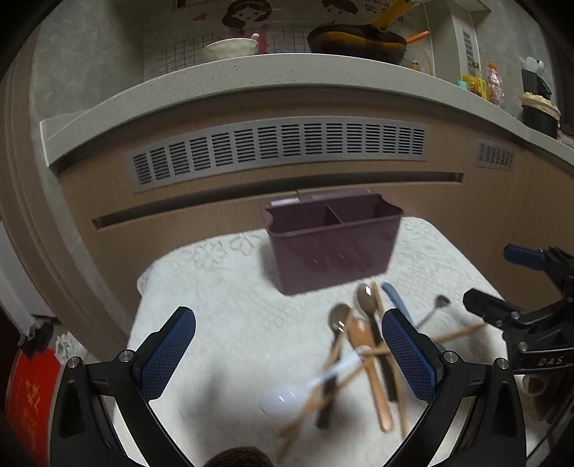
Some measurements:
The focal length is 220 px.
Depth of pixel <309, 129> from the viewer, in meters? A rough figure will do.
about 0.33 m
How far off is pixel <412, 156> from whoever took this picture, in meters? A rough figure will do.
about 0.37 m
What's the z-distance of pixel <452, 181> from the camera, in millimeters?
about 431 mm
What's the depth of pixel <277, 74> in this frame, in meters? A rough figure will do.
about 0.25 m
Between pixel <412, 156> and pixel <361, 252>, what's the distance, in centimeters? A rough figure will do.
about 26 cm
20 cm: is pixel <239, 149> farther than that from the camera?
yes
